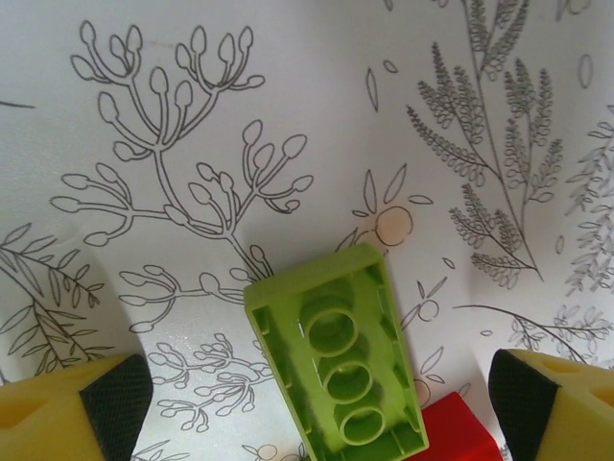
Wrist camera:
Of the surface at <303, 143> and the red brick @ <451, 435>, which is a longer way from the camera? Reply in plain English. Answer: Farther: the red brick @ <451, 435>
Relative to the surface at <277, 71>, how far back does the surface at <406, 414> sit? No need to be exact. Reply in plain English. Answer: That's about 3 centimetres.
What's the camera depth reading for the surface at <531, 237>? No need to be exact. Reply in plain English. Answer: I'd say 11 centimetres.
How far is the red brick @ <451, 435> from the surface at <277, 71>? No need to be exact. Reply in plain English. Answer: Somewhere around 11 centimetres.
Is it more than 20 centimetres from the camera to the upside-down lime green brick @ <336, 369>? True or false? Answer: false
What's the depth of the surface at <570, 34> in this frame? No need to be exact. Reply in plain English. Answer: 9 centimetres, roughly.
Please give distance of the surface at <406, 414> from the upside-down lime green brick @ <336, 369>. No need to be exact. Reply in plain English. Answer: Approximately 3 centimetres.
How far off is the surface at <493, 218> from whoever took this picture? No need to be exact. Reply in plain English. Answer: Around 10 centimetres.
